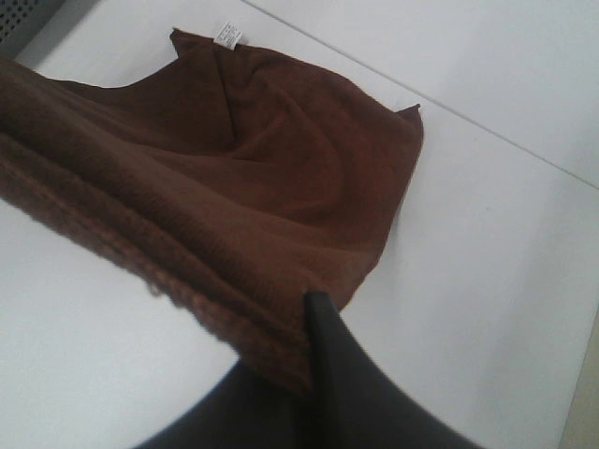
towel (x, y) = (235, 159)
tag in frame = Yes
